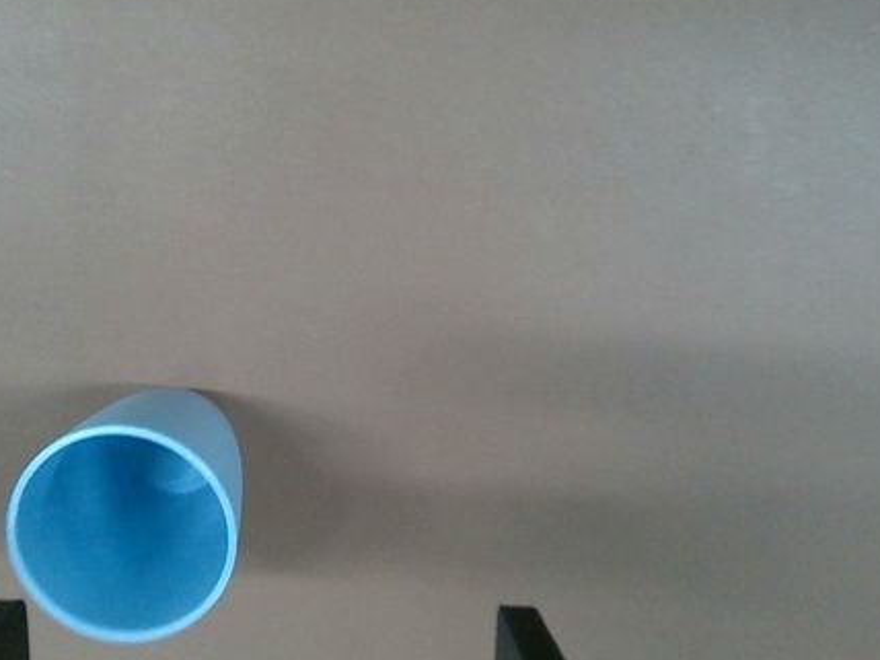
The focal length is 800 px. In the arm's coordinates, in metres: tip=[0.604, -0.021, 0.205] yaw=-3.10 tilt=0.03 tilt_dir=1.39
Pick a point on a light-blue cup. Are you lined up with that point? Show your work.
Light-blue cup: at (122, 521)
Spot straight below the gripper: (297, 398)
Offset right in the picture ≈ -0.075 m
Offset up in the picture ≈ -0.045 m
Picture right, in the arm's axes = (cos(yaw), sin(yaw)) = (cos(-3.10), sin(-3.10)) = (-0.999, -0.042)
Picture up, in the arm's axes = (-sin(yaw), cos(yaw)) = (0.042, -0.999)
Move = offset right * picture right + offset up * picture up = -0.075 * (-0.999, -0.042) + (-0.045) * (0.042, -0.999) = (0.073, 0.048) m
Target = tip + move = (0.604, -0.021) + (0.073, 0.048) = (0.677, 0.027) m
Distance to move = sqrt(0.073^2 + 0.048^2) = 0.087 m
Lined up (within 0.02 m)? 0.087 >= 0.02, so no
